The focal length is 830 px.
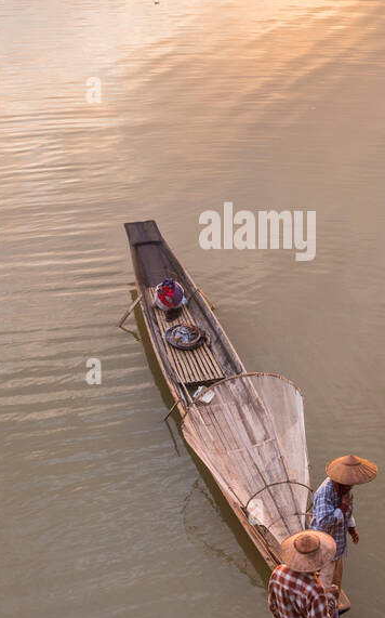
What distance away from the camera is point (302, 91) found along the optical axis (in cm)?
1514

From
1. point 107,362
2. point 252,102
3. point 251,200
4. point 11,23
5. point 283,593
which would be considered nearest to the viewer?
point 283,593

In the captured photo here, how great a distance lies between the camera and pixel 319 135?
45.3ft

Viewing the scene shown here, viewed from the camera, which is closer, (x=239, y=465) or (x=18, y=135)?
(x=239, y=465)

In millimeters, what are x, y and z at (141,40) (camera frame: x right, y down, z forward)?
(-1076, -5691, 17589)

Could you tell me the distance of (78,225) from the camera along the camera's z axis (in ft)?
39.3

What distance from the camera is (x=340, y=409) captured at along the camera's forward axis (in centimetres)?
880

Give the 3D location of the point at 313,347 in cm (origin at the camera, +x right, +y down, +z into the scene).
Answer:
(141, 45, 965)

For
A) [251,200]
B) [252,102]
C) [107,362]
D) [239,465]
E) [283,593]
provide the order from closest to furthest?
1. [283,593]
2. [239,465]
3. [107,362]
4. [251,200]
5. [252,102]

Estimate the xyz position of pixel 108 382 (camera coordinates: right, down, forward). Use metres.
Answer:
(-0.92, 0.81, 9.39)

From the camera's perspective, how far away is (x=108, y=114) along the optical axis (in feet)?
48.4

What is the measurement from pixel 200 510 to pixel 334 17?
13.6 m

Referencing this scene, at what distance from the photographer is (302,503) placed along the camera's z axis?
23.7 feet

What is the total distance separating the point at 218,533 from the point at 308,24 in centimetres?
1338

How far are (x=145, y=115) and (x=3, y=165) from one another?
9.07ft

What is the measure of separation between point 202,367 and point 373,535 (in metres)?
2.52

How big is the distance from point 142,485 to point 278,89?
9370 millimetres

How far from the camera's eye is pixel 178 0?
19438 millimetres

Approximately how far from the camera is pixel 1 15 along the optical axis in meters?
18.8

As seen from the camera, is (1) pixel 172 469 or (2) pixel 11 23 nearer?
(1) pixel 172 469

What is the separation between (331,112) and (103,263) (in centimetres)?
566

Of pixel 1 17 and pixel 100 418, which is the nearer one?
pixel 100 418

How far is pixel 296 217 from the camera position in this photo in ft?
39.0
